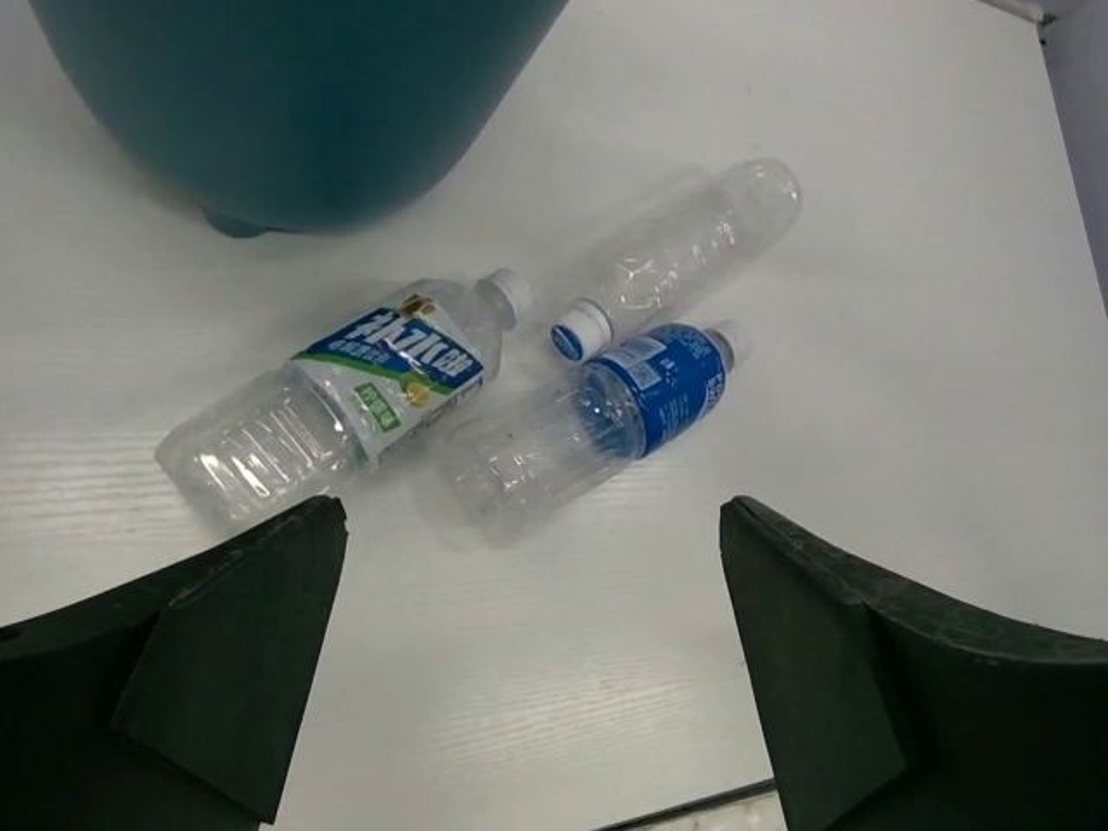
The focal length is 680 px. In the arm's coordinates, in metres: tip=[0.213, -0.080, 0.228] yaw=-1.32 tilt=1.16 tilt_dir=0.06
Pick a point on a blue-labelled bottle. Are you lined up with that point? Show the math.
Blue-labelled bottle: at (516, 463)
Spot straight below the gripper: (372, 549)
Gap right in the image ≈ 0.073 m
Gap up in the image ≈ 0.047 m
Image right, in the arm's axes = (cos(yaw), sin(yaw)) = (cos(-1.32), sin(-1.32)) = (0.248, -0.969)
Image up, in the arm's axes = (-sin(yaw), cos(yaw)) = (0.969, 0.248)
Move = gap right × image right + gap up × image up = 0.073 × (0.248, -0.969) + 0.047 × (0.969, 0.248) = (0.064, -0.059) m
Goal = tip + move = (0.213, -0.080) + (0.064, -0.059) = (0.277, -0.139) m
Length of the move = √(0.064² + (-0.059)²) = 0.087 m
Lined up (within 0.02 m)? 0.087 ≥ 0.02, so no
